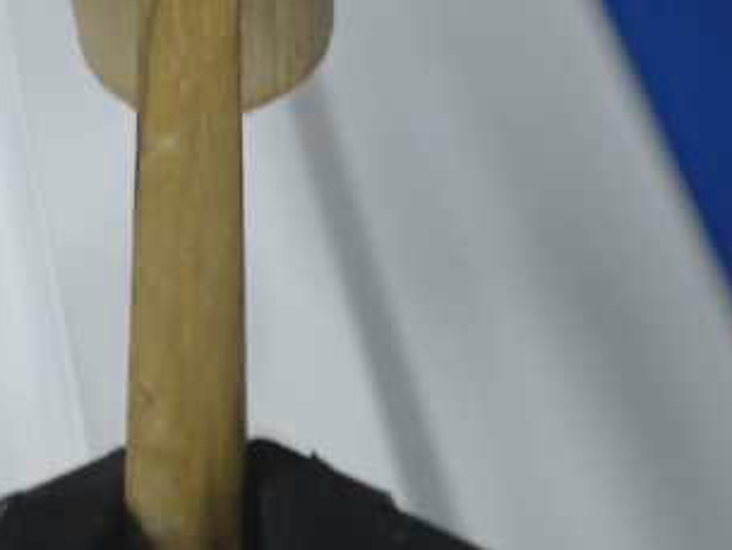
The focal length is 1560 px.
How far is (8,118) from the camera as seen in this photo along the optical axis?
333 mm

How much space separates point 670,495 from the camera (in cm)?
31.3

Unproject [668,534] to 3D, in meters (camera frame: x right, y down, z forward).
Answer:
(0.059, 0.051, 0.308)

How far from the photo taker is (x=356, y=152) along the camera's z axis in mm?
349

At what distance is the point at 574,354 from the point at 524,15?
9.3 centimetres

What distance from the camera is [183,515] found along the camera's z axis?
0.418 ft

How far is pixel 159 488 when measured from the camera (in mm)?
128

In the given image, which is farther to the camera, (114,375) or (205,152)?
(114,375)

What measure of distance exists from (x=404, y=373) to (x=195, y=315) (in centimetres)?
18.7

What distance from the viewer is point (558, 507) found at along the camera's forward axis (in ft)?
1.010

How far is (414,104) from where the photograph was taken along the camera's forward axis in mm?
359

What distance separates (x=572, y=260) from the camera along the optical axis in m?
0.340

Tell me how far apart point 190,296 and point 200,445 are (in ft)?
0.044

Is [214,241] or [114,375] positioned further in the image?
[114,375]

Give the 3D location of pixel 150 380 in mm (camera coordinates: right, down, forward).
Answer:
(-18, 9, 132)

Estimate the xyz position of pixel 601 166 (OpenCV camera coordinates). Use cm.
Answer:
(5.2, -2.4, 35.6)

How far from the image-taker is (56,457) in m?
0.297

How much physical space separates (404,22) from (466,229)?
59 mm

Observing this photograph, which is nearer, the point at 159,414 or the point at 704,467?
the point at 159,414

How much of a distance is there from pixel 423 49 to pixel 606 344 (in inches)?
3.35

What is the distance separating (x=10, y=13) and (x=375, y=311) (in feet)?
0.331
